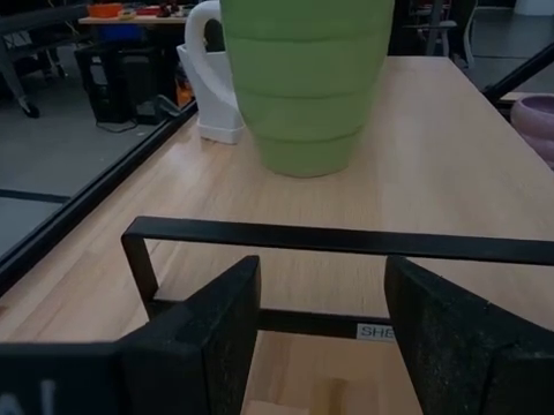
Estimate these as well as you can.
Estimate the distance from the camera to the spot at pixel 514,300. Tell me briefly.
Answer: I'd say 5.4 inches.
What depth would a depth sensor at the camera report for the spot at pixel 102,206? Tell me briefly.
Answer: Roughly 18.5 inches.
how far is it the spot at pixel 514,300 to the spot at pixel 102,206
Tell me briefly.
Answer: The distance is about 17.8 inches.
Which object lies further away from the lens, the spot at pixel 141,96 or the spot at pixel 496,250? Tell me briefly.
Answer: The spot at pixel 141,96 lies farther out.
What distance is the spot at pixel 330,166 from the camera at? Tell me briefly.
Answer: Looks like 8.5 inches.
Which one is deeper in the image, the spot at pixel 359,348 or the spot at pixel 380,307? Tell me briefly.
Answer: The spot at pixel 359,348, it's more distant.
